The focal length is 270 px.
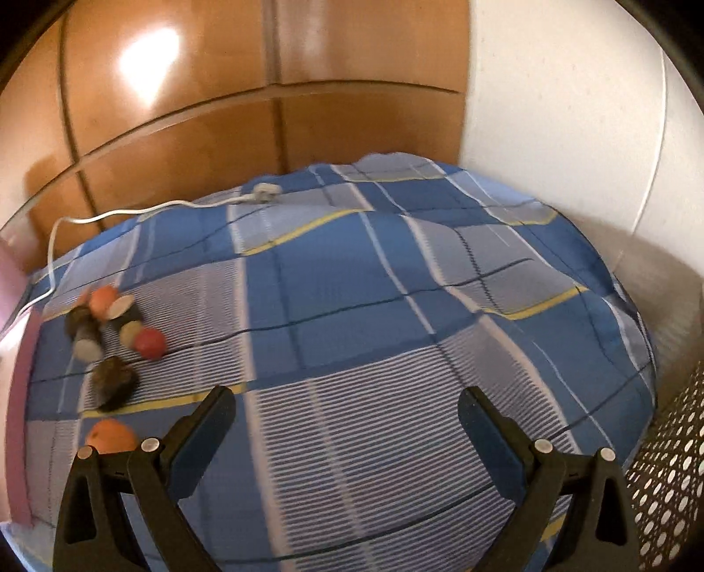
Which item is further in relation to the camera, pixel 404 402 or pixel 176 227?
pixel 176 227

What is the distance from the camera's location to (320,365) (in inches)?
6.64

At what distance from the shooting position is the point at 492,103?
0.353 m

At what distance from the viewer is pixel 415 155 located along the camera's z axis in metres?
0.433

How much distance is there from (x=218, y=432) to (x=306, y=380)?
0.266 feet

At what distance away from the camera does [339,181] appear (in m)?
0.374

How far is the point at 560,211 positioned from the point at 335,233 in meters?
0.382

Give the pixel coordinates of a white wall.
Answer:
(572, 110)

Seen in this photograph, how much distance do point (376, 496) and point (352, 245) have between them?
0.200 m

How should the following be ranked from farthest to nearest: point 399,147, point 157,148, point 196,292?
1. point 399,147
2. point 157,148
3. point 196,292

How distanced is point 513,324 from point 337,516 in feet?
0.568

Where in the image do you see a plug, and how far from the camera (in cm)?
(264, 192), 31.6 cm

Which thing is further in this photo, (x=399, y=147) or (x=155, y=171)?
(x=399, y=147)

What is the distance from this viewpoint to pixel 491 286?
211mm

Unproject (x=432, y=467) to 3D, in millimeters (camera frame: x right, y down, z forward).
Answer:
(46, 85, 119)

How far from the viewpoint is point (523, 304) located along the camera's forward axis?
197 millimetres

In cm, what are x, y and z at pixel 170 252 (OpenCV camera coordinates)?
(-20.8, -6.4, 26.9)

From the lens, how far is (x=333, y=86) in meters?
0.337

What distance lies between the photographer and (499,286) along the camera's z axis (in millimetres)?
208
